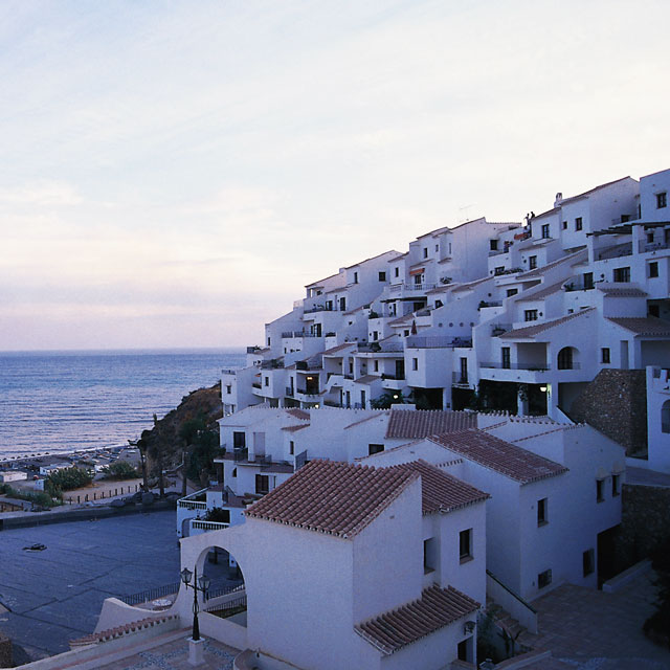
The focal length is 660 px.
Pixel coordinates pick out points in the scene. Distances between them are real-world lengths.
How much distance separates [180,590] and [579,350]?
23.4 meters

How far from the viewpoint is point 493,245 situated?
5541 centimetres

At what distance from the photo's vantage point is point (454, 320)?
4369cm

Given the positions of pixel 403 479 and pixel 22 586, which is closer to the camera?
pixel 403 479

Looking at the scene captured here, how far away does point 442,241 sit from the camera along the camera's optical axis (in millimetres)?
55688

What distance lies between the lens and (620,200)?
4153 cm

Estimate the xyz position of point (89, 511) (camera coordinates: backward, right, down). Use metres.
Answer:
(-39.38, -14.71, 10.57)

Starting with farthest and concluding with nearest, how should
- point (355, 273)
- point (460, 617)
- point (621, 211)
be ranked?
point (355, 273) > point (621, 211) > point (460, 617)

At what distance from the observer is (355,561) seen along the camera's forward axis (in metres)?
13.0

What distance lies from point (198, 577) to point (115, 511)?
26360 mm

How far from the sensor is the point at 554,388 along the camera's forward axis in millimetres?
33031

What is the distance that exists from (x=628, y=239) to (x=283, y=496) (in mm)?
30050

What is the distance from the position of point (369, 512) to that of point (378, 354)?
101ft

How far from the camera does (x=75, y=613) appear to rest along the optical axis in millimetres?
24000

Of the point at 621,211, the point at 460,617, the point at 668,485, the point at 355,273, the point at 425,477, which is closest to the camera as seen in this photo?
the point at 460,617

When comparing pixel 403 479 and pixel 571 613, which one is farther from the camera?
pixel 571 613

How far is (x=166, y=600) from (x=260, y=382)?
35799 mm

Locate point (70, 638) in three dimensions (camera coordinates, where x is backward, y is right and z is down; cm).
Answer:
(-2197, -884, 1013)

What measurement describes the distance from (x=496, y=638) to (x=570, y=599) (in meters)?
4.20

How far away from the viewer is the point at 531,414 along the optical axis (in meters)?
34.6

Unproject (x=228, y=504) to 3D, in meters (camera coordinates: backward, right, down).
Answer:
(-31.58, -5.11, 8.12)

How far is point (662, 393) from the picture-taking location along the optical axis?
2644 cm

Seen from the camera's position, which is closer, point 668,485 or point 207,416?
point 668,485
